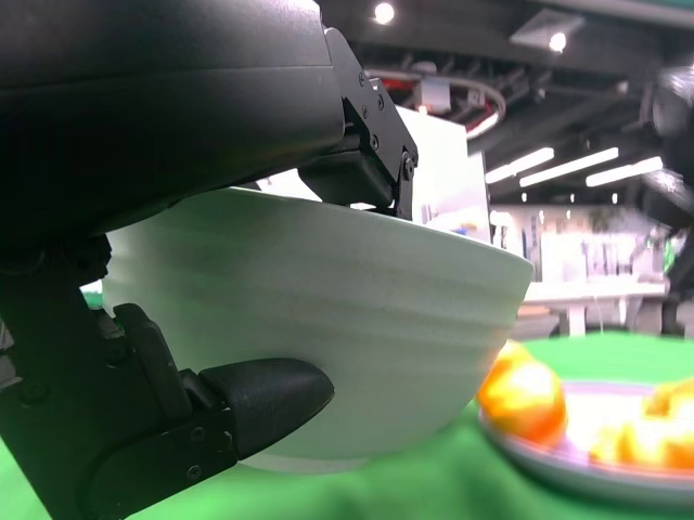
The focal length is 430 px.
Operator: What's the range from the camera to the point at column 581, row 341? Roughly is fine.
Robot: 29 in or so.
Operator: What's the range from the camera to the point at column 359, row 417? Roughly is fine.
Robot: 5 in or so.
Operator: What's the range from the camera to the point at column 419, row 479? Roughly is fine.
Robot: 11 in or so.
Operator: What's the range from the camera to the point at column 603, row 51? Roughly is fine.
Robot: 167 in or so.
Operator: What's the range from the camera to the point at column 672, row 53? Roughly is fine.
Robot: 167 in or so.
